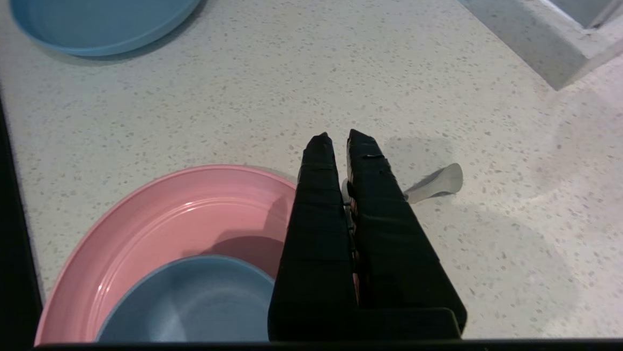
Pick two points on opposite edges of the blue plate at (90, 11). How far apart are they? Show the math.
True size ≈ 18.1 cm
Opposite edges: (10, 11), (195, 11)
Size in pixels = 195 − 10 = 185 px
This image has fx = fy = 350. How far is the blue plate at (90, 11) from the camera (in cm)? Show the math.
Distance from the camera = focal length × true size ÷ size in pixels = 350 × 18.1 ÷ 185 = 34.2 cm
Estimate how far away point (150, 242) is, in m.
0.246
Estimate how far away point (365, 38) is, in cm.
32.9
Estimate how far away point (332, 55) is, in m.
0.323
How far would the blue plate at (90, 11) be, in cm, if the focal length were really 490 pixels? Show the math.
Distance from the camera = focal length × true size ÷ size in pixels = 490 × 18.1 ÷ 185 = 47.9 cm
